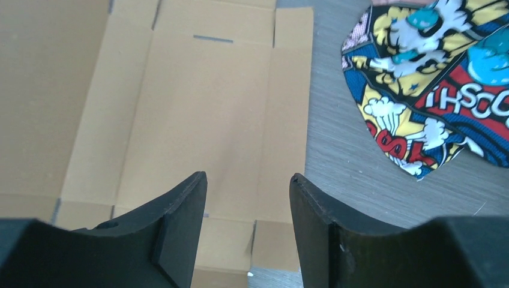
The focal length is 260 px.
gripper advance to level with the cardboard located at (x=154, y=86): 220 millimeters
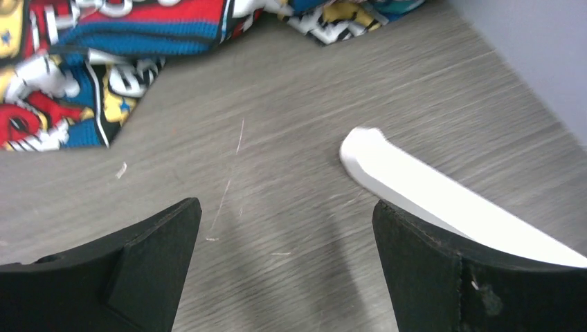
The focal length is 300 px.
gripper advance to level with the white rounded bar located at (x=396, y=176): 43 millimeters
